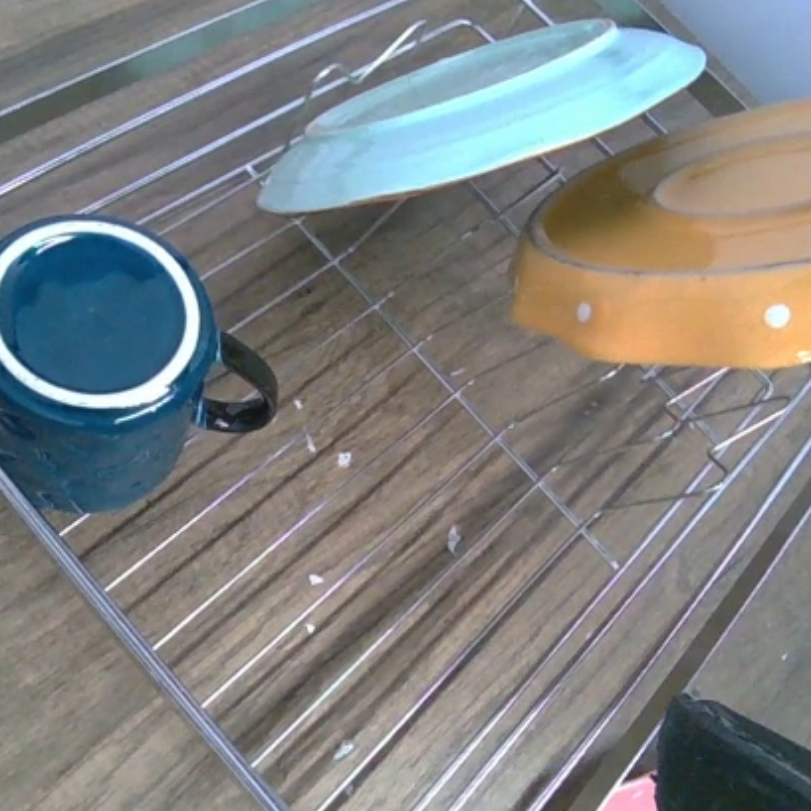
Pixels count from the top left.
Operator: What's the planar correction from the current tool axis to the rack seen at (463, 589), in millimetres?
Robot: 82 millimetres to the right, then 141 millimetres down.
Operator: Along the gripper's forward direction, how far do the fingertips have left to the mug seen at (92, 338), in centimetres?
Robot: ~17.6 centimetres.
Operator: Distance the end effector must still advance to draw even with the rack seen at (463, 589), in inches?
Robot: ~9.7 inches.
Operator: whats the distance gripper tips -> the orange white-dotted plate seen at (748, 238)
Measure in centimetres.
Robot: ~23.3 centimetres.
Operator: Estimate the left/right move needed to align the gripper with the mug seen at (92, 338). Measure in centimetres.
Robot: 6.6 centimetres to the left.
